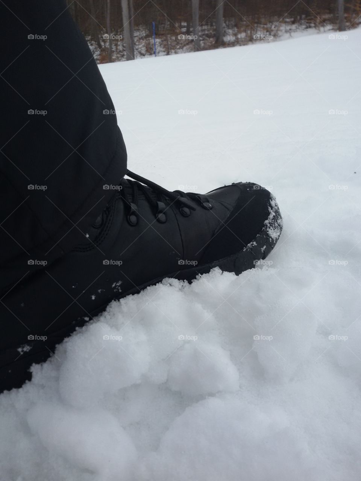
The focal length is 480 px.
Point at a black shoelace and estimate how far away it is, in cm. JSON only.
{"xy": [158, 199], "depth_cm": 50.5}
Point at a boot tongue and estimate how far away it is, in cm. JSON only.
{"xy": [139, 192], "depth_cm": 50.0}
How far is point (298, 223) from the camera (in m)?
0.60
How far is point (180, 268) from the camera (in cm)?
49.1
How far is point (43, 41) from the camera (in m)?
0.38
